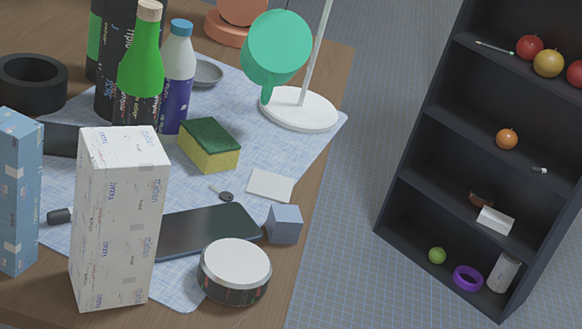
Is the can at (233, 271) nearer to the camera than the key at (222, 194), or the other way round?
1: the key 2: the can
2
The tile at (270, 186) farther than the box at (8, 189) by?
1: 59 cm 2: 31 cm
2
Depth to the spot at (55, 72), please.
1: 63 cm 2: 103 cm
2
Which is the more faraway one, the spot at (498, 175) or the spot at (250, 215)?
1: the spot at (498, 175) 2: the spot at (250, 215)
1
The spot at (96, 195) is it farther from camera than the spot at (570, 17)?
1: Yes 2: No
2
